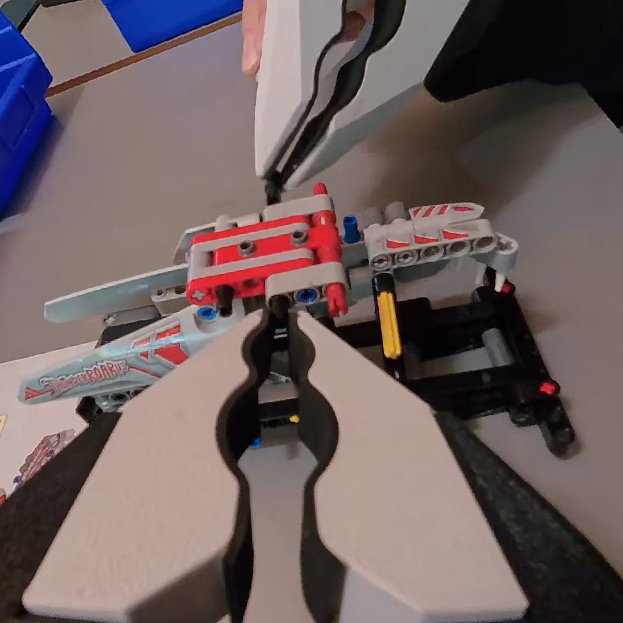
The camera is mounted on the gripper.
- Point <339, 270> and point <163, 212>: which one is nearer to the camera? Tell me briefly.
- Point <339, 270> is the nearer one.
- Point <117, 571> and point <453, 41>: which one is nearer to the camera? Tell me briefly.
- Point <117, 571> is the nearer one.
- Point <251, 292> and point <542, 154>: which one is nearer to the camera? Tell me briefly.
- Point <251, 292> is the nearer one.
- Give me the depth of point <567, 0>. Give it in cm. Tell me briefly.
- 28.4cm.
